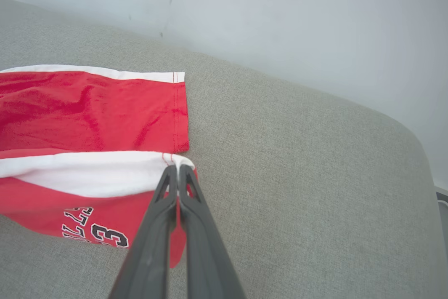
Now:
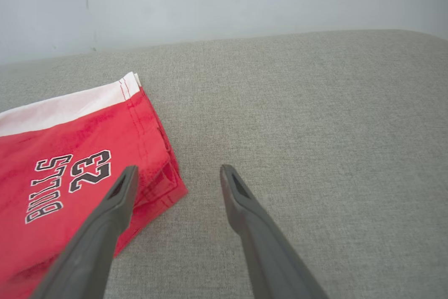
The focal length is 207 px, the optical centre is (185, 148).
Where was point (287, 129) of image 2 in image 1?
[257, 144]
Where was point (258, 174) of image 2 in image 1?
[227, 160]
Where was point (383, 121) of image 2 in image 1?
[319, 165]
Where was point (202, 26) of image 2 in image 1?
[248, 51]
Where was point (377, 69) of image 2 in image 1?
[341, 134]
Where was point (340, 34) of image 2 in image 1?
[335, 101]
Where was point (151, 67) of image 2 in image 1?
[196, 71]
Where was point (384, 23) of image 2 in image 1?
[391, 106]
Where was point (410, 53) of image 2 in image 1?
[375, 134]
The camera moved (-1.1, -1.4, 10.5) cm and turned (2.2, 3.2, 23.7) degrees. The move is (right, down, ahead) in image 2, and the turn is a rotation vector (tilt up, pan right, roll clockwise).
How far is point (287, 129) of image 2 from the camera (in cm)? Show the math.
Match in image 1: (257, 144)
Lens distortion: small
Without the rotation = (257, 144) rotated by (-2.2, -3.2, -23.7) degrees = (239, 126)
Parallax in x = 239 − 287 = -48 px
Pixels from centre = 239 − 185 = 54 px
Depth = (focal length × move right − pixels from centre × move ahead) ÷ parallax = (207 × (-1.1) − 54 × 10.5) ÷ (-48) = (-227.7 − 567) ÷ (-48) = -794.7 ÷ (-48) = 16.6 cm
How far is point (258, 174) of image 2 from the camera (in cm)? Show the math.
Match in image 1: (227, 160)
Lens distortion: small
Without the rotation = (227, 160) rotated by (-2.2, -3.2, -23.7) degrees = (218, 152)
Parallax in x = 218 − 258 = -40 px
Pixels from centre = 218 − 185 = 33 px
Depth = (focal length × move right − pixels from centre × move ahead) ÷ parallax = (207 × (-1.1) − 33 × 10.5) ÷ (-40) = (-227.7 − 346.5) ÷ (-40) = -574.2 ÷ (-40) = 14.4 cm
